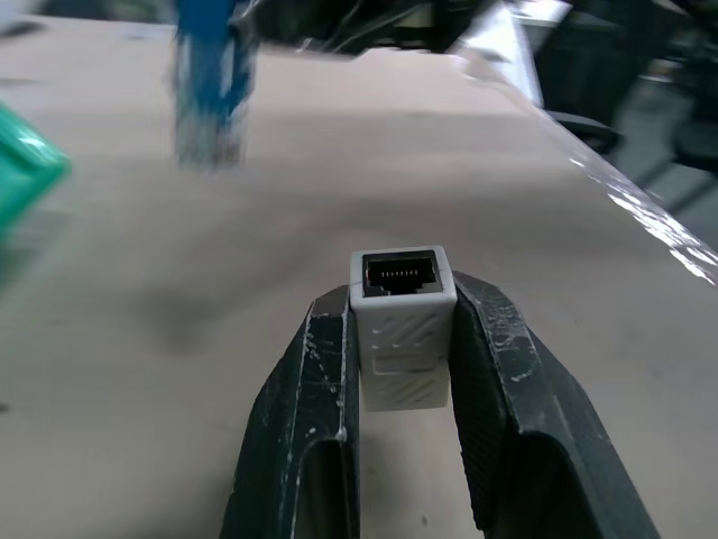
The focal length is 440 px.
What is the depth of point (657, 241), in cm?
18.1
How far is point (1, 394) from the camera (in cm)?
10.5
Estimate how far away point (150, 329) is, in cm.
12.4
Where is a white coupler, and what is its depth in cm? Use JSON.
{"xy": [403, 295], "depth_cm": 8.3}
